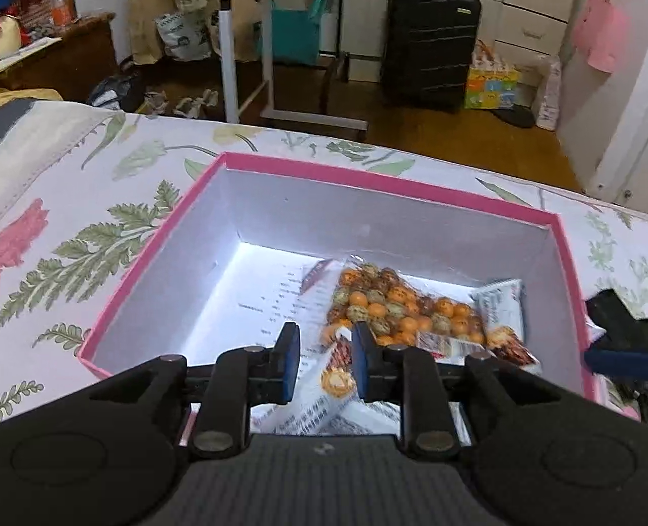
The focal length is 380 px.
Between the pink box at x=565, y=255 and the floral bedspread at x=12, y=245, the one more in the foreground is the pink box.
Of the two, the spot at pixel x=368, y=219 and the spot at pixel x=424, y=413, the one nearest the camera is the spot at pixel x=424, y=413.
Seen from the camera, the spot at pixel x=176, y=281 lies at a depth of 11 in.
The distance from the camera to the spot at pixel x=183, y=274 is 11 in.
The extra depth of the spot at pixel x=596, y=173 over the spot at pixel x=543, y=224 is 33 in.
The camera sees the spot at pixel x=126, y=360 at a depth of 9 in.
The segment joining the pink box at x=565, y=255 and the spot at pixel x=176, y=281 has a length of 12 in.
